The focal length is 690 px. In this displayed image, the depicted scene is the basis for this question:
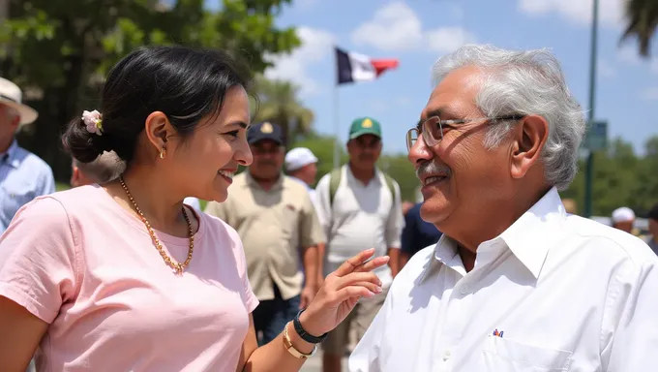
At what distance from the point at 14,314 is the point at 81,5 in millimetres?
18856

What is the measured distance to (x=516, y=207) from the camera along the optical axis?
2.07 metres

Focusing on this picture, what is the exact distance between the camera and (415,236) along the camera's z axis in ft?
21.2

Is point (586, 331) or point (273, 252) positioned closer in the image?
point (586, 331)

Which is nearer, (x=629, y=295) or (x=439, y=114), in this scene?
(x=629, y=295)

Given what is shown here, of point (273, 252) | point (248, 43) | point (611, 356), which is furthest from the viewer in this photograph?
point (248, 43)

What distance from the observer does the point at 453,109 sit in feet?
6.82

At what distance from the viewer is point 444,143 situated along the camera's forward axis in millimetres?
2066

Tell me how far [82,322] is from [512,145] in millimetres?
1350

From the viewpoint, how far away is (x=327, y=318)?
7.73 ft

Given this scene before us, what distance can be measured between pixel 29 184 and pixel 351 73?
1443cm

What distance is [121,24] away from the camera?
18000 mm

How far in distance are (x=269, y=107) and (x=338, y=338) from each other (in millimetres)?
39615

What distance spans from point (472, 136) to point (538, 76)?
0.26 m

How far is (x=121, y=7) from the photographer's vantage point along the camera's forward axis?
19719 mm

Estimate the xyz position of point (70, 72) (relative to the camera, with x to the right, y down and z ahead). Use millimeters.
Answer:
(-8284, -3639, 22156)

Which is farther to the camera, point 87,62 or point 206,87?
point 87,62

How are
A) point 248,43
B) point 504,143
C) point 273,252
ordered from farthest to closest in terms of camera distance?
1. point 248,43
2. point 273,252
3. point 504,143

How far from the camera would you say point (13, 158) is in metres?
4.89

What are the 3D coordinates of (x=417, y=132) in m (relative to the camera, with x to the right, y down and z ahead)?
(0.29, -0.17, 2.24)

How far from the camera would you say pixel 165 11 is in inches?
787

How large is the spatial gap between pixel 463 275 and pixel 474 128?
0.44m

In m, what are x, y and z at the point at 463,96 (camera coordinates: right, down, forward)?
(0.40, -0.27, 2.07)
